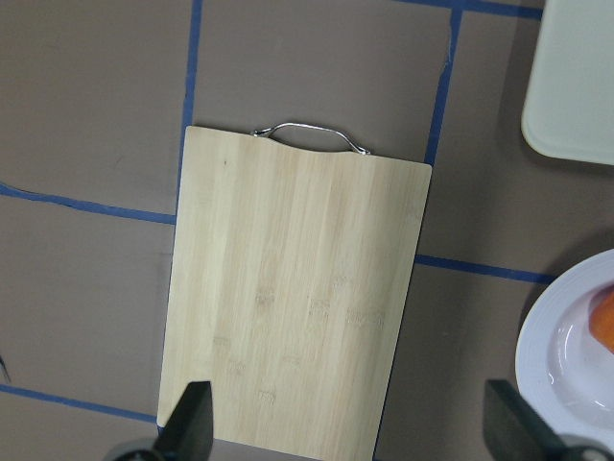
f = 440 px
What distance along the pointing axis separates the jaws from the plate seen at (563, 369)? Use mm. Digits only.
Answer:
271
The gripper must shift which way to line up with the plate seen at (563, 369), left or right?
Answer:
right
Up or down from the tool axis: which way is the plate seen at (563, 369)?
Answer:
down
